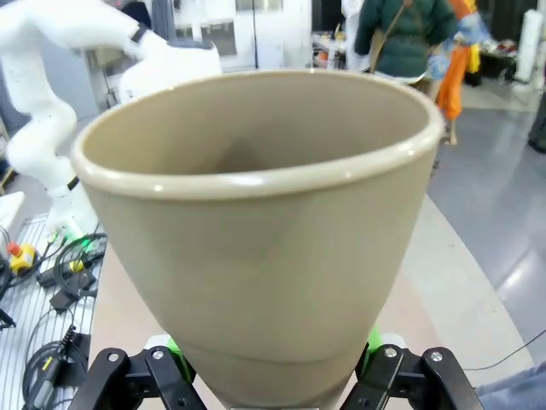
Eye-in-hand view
depth at pixel 514,307 (m) ... 1.31
depth at pixel 516,186 (m) ... 2.09
depth at pixel 79,64 (m) ... 2.88
depth at pixel 28,64 (m) ... 0.48
